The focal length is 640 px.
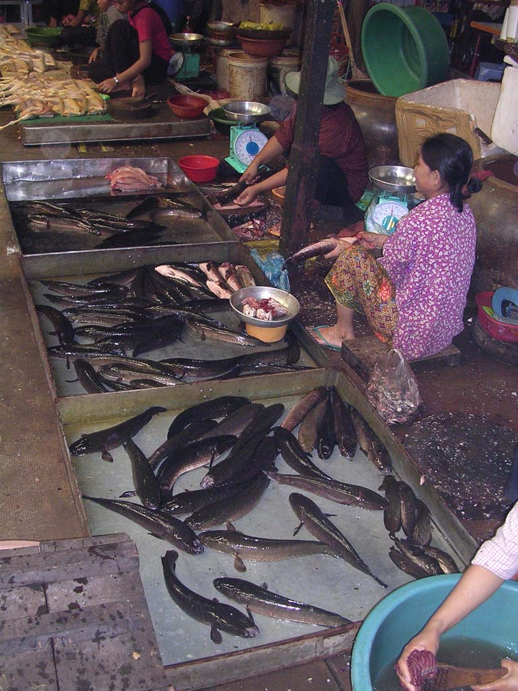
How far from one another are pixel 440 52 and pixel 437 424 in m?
4.86

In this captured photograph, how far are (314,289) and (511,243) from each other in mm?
1647

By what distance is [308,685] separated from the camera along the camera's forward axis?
2711mm

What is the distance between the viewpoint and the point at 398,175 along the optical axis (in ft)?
19.5

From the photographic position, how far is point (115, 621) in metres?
1.75

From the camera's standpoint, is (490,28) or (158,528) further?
(490,28)

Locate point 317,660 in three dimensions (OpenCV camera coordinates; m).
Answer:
(0.26, 1.38, 2.80)

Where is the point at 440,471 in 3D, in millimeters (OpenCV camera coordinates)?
(1047, 727, 3695)

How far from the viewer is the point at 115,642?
1700mm

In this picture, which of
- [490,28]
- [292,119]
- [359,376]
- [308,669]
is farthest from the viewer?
[490,28]

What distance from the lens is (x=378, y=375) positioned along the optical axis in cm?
407

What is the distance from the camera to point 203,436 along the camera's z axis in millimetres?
3756

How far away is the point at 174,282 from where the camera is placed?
528cm

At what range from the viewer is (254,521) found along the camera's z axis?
335 cm

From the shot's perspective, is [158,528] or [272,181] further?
[272,181]

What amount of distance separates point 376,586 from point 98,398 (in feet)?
6.13

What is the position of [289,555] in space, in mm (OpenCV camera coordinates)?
(151, 1031, 3146)

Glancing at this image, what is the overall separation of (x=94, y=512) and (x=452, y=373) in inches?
109

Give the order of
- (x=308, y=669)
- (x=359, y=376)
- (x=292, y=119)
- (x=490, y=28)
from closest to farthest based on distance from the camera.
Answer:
1. (x=308, y=669)
2. (x=359, y=376)
3. (x=292, y=119)
4. (x=490, y=28)

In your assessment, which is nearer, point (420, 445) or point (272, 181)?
point (420, 445)

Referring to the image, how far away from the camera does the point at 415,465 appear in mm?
3506

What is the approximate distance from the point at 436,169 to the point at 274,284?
5.83ft

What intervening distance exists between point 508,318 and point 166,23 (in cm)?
852
